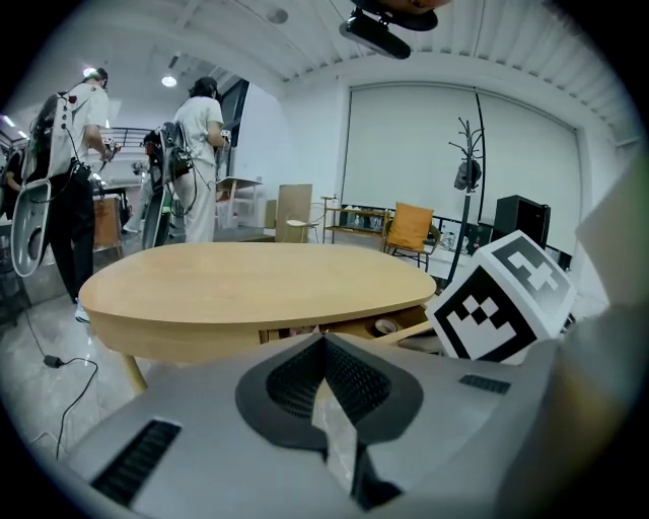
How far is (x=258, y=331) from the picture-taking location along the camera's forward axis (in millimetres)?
200

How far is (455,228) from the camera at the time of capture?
5.016 ft

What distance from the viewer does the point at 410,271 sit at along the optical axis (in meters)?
0.44

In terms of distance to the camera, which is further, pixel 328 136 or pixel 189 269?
pixel 328 136

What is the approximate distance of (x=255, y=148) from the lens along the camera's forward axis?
2402 mm

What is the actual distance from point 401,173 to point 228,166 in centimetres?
412.4

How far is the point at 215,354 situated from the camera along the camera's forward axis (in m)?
0.19

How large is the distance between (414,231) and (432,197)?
0.61 meters

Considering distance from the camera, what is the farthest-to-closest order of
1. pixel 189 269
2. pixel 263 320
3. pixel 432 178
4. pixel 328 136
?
pixel 328 136
pixel 432 178
pixel 189 269
pixel 263 320

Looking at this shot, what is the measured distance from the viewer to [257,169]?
8.108 feet

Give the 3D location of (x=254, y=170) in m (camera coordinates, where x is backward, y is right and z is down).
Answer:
(-2.519, -1.292, -1.671)

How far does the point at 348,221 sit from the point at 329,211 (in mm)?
614

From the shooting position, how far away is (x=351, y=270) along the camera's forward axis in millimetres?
405

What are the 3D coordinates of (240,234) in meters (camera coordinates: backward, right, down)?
(-2.115, -1.218, -0.366)

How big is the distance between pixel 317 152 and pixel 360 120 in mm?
779

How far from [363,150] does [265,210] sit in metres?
1.82

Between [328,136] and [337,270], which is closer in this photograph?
[337,270]

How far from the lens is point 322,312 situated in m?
0.22

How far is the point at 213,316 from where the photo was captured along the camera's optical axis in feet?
0.58

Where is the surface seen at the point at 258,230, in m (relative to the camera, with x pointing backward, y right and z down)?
(-2.511, -1.114, -0.495)

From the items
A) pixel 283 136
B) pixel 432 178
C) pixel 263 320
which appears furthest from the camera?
pixel 283 136

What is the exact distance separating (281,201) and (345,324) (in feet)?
7.67

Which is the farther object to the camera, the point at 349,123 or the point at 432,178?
the point at 349,123
